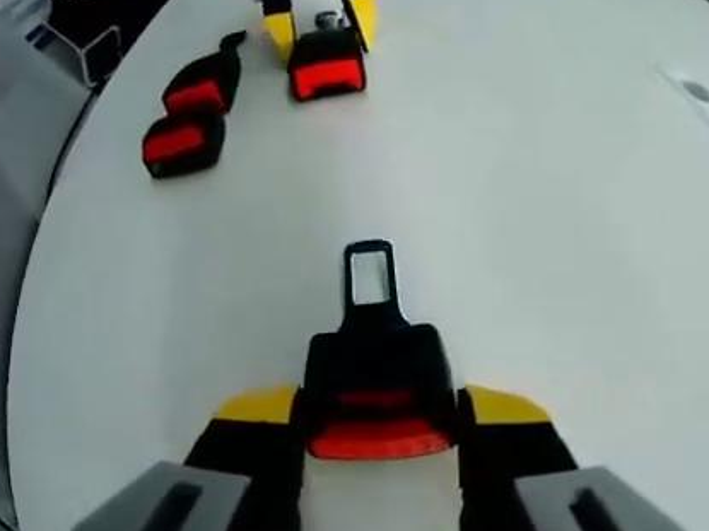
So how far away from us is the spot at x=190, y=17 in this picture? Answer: about 38.8 centimetres
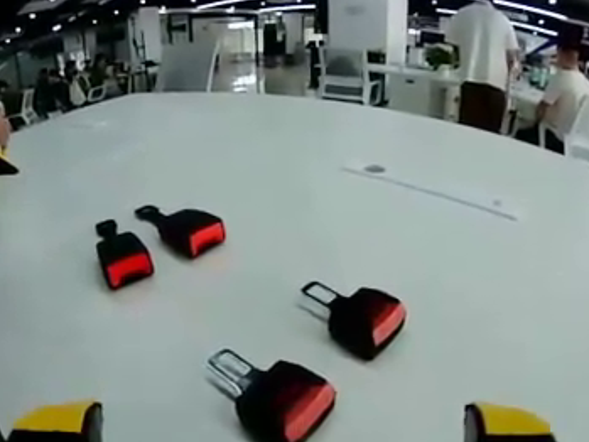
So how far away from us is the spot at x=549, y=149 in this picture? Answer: about 212.7 centimetres
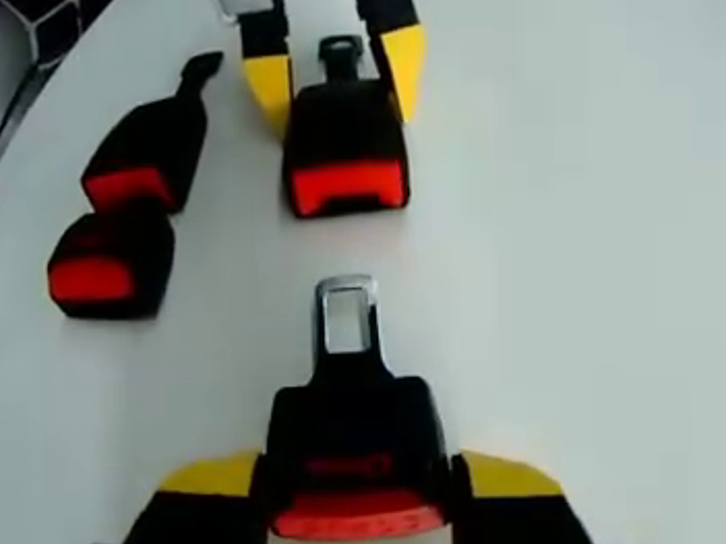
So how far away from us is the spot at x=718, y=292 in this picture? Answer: about 14.9 centimetres
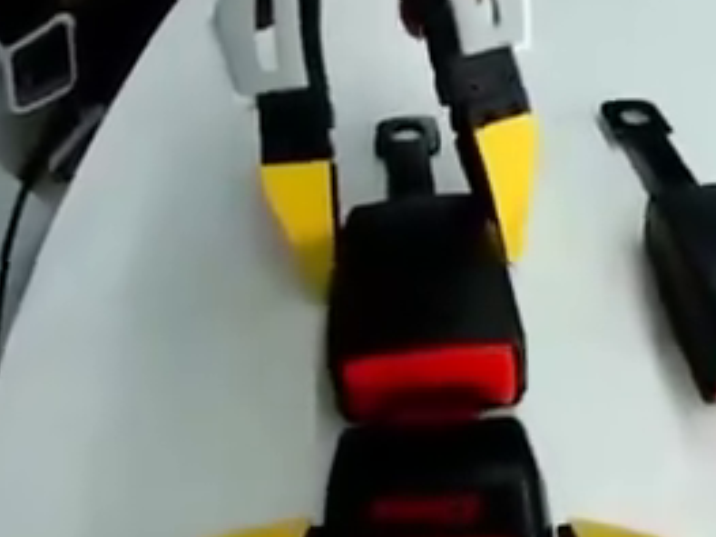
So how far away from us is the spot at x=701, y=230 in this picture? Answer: about 15.0 centimetres
